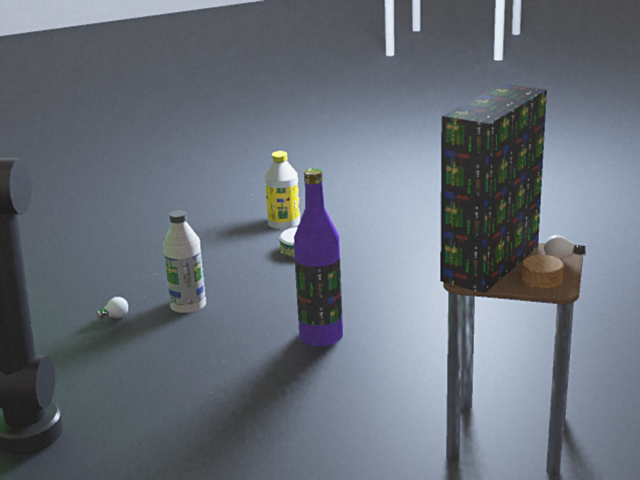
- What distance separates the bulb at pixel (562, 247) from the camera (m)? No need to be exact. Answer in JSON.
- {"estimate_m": 1.3}
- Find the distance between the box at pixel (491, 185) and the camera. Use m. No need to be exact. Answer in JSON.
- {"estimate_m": 1.2}
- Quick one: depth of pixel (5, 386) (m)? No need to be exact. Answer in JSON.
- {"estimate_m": 1.4}
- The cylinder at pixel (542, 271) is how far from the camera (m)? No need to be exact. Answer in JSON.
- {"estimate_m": 1.2}
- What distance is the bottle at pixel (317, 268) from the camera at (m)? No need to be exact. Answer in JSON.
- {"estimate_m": 1.6}
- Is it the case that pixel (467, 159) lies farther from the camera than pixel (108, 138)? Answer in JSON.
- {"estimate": false}
